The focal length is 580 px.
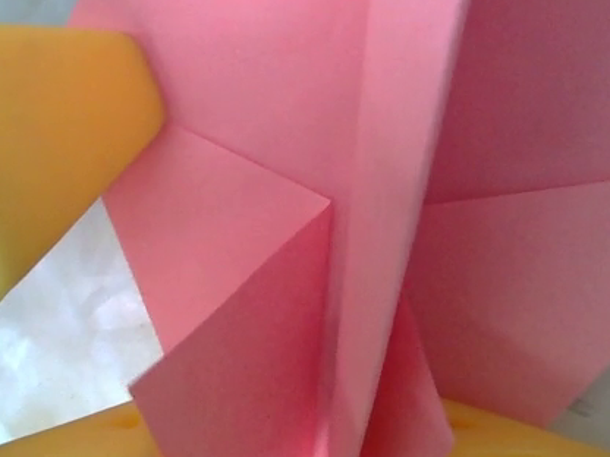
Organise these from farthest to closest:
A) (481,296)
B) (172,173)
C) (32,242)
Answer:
(172,173) > (481,296) > (32,242)

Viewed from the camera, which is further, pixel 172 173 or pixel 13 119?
pixel 172 173

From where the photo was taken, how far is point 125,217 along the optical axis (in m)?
0.125

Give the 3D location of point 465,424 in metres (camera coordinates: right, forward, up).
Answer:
(0.022, 0.080, -0.026)

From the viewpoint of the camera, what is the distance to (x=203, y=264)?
0.116 metres

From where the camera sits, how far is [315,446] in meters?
0.094

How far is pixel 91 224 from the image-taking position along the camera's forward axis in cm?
13.2

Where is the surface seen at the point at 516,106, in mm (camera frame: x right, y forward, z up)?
(30, 81, 17)

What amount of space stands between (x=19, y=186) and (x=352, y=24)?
5.6 centimetres

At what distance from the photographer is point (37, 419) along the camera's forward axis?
0.511ft

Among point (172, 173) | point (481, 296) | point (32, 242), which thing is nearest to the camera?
point (32, 242)

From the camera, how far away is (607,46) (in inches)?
2.93

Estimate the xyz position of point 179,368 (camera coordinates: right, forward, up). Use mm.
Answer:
(-14, 65, -16)

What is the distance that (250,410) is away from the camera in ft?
0.254

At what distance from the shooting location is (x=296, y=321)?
8.5 centimetres

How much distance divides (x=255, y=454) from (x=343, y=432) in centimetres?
1.3

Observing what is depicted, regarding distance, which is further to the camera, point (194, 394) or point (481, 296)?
point (481, 296)

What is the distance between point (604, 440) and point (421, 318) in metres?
0.030

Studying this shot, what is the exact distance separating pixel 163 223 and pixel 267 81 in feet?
0.129

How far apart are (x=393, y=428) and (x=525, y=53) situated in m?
0.055

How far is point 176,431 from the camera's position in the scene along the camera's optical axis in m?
0.066

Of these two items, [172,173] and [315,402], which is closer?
[315,402]

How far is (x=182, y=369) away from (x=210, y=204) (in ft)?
0.171
